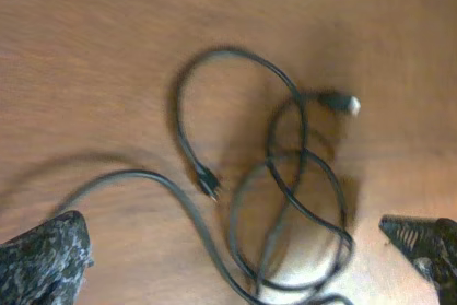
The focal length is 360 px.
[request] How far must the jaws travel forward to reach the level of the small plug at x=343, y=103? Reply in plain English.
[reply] Only counting the approach direction, the small plug at x=343, y=103 is forward of the fingertip plane by 289 millimetres.
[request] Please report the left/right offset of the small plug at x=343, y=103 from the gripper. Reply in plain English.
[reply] For the fingers to line up with the small plug at x=343, y=103, the hand should shift 87 millimetres to the right.
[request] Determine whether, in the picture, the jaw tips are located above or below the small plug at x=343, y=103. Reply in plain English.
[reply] In the picture, the jaw tips are below the small plug at x=343, y=103.
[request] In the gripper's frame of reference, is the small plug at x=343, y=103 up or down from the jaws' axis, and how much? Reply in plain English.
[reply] The up/down offset of the small plug at x=343, y=103 from the tool axis, in gripper coordinates, is 97 millimetres down.
